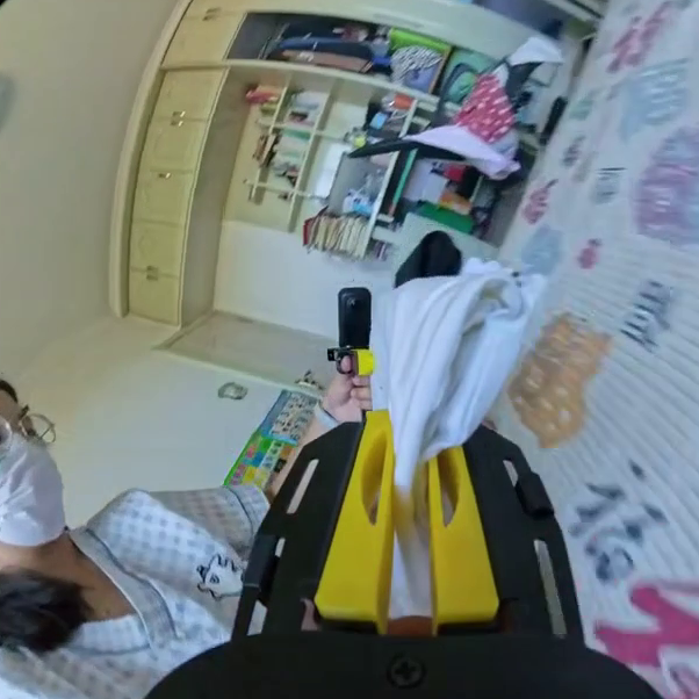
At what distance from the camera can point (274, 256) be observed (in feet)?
8.807

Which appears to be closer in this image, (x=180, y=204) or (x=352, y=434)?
(x=352, y=434)

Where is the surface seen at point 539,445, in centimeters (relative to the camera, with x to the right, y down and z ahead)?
(22.3, 10.7, 32.8)

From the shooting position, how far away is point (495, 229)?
2154mm

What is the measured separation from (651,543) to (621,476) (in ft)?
0.222

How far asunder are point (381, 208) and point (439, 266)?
174.0cm

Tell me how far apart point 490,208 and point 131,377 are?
274.8cm

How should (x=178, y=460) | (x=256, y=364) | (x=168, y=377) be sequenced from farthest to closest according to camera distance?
1. (x=256, y=364)
2. (x=168, y=377)
3. (x=178, y=460)

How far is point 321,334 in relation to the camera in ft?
9.549

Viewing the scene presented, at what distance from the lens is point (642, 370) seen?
0.210m

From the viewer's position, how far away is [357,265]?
2.579 m

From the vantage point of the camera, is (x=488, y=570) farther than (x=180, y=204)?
No

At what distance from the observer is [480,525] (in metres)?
0.064

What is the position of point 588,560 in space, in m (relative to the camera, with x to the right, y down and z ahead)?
(0.202, 0.174, 0.187)

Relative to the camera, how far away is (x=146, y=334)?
2.362 m

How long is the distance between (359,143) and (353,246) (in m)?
0.784

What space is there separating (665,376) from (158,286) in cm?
291.3

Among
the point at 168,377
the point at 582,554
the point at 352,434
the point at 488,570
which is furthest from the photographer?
the point at 168,377

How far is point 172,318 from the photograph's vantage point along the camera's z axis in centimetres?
253.0

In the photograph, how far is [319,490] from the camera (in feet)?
0.269

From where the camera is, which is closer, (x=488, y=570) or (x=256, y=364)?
(x=488, y=570)

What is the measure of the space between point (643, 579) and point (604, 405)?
0.548 feet

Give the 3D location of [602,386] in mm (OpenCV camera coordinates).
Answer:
(247, 26, 258)
